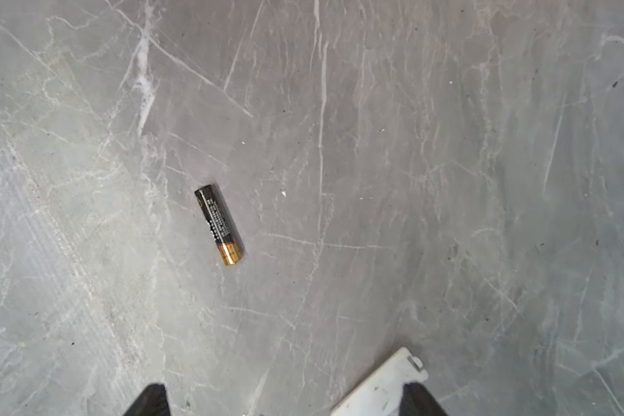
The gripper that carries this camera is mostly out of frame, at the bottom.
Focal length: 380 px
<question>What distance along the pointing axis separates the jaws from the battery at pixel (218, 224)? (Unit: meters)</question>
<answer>0.118</answer>
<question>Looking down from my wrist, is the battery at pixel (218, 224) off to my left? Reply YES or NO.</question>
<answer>YES.</answer>
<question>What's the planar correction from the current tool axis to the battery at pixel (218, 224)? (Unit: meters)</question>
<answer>0.038 left, 0.025 down</answer>
